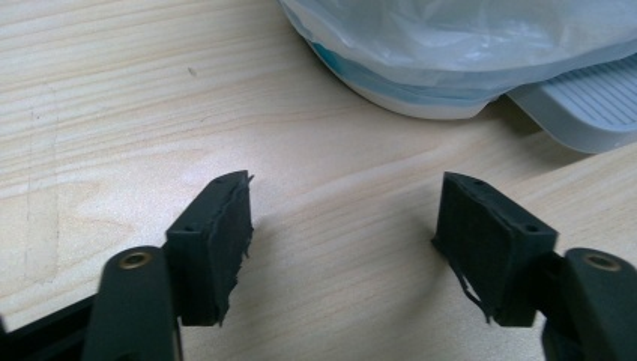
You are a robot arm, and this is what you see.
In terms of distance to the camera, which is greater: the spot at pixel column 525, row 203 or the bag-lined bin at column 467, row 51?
The spot at pixel column 525, row 203 is deeper.
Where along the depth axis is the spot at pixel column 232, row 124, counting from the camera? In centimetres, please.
That's 13.3 centimetres.
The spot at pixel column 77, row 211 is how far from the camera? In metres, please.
Roughly 0.112 metres.
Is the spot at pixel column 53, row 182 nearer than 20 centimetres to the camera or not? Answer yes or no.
yes
